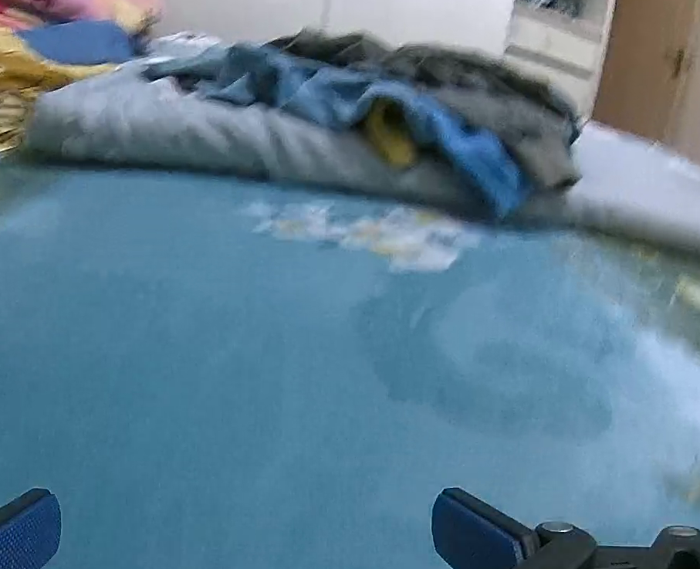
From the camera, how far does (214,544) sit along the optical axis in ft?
0.620

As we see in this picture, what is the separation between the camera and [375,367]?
1.101 ft

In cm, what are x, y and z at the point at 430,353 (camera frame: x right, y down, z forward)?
(5.1, 4.2, 36.1)

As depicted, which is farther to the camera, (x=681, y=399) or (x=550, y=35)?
(x=550, y=35)

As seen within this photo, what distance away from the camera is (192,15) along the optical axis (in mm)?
1662

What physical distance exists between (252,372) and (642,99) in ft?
11.118

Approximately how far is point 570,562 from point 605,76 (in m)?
3.757

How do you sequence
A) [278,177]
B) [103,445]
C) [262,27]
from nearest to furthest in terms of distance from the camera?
[103,445] < [278,177] < [262,27]

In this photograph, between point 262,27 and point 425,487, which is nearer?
point 425,487

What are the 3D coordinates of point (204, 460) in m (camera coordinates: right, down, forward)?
(-0.061, 0.074, 0.230)

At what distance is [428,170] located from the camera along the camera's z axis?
0.567 m

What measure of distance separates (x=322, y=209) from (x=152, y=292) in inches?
8.47

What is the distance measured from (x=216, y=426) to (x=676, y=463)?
0.889 ft

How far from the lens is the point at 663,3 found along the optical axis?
270.0 cm

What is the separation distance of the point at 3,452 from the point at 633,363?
16.72 inches

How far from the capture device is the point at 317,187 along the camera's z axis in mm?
567

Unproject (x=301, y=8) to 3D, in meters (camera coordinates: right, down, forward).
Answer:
(-0.125, -0.904, 1.723)

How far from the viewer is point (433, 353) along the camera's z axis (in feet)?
1.187

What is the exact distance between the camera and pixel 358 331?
0.369 meters

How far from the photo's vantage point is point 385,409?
0.973ft

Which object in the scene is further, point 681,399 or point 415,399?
point 681,399

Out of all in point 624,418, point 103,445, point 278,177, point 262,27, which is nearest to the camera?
point 103,445
